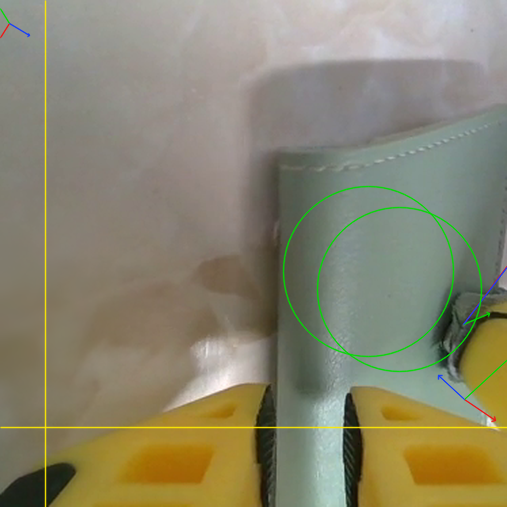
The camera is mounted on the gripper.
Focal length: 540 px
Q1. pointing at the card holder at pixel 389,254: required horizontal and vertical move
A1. Right by 2 cm, up by 2 cm.

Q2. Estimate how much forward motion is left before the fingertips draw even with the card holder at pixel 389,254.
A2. 2 cm.

